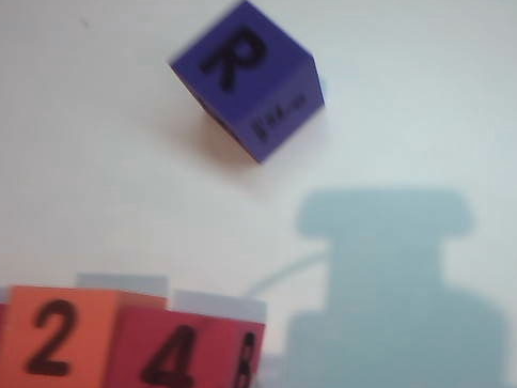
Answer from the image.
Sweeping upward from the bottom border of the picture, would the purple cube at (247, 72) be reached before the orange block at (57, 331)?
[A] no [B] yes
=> [A]
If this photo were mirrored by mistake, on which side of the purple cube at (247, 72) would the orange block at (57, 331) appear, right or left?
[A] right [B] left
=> [A]
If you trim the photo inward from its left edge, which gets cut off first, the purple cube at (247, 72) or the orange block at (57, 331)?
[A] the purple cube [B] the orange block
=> [B]
